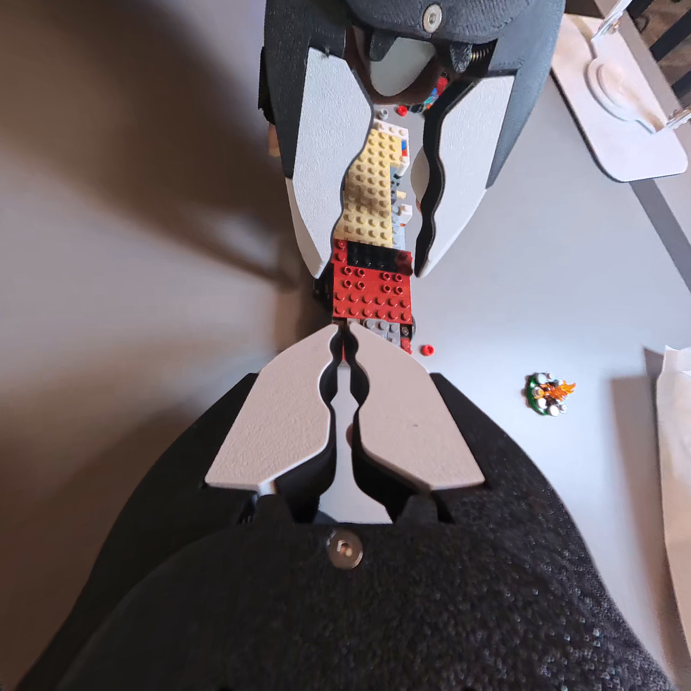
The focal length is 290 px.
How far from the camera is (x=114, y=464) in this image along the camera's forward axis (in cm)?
14.0

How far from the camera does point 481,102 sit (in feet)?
0.368

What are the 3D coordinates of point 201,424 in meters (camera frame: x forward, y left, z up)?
(0.078, 0.039, -0.021)

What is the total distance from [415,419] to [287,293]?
0.129m

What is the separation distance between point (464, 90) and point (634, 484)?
29.6 cm

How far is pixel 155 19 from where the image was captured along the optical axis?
0.652ft

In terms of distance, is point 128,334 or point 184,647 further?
point 128,334

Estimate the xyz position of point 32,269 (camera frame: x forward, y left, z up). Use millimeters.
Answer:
(148, 159, 39)

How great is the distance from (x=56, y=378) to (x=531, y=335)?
30.2 centimetres

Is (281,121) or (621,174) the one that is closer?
(281,121)

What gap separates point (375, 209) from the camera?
0.620ft

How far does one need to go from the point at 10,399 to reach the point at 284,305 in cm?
13.6

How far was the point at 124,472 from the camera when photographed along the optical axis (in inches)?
5.50

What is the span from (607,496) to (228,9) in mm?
461

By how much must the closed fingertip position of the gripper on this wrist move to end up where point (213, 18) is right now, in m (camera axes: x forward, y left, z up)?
(0.068, 0.097, 0.231)

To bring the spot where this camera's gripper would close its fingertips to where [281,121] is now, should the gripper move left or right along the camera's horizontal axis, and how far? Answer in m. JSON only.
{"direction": "left", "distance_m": 0.023}

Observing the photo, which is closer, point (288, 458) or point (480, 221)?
point (288, 458)

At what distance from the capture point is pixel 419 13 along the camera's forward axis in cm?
9.1

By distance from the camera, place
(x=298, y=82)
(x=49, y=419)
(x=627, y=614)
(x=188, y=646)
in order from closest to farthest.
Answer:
(x=188, y=646), (x=298, y=82), (x=49, y=419), (x=627, y=614)

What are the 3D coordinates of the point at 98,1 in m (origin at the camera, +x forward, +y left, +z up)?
(0.190, 0.162, 0.225)

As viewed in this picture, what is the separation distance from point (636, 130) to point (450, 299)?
1.182 feet

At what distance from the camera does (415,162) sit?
0.569 feet

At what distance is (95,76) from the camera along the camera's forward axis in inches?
7.03

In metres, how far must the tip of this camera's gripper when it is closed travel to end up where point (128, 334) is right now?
0.115

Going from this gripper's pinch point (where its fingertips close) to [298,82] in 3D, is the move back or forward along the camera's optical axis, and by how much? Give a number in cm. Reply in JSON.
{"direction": "back", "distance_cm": 4.4}

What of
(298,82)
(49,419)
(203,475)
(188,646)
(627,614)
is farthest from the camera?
(627,614)

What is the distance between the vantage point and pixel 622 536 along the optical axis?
21.2cm
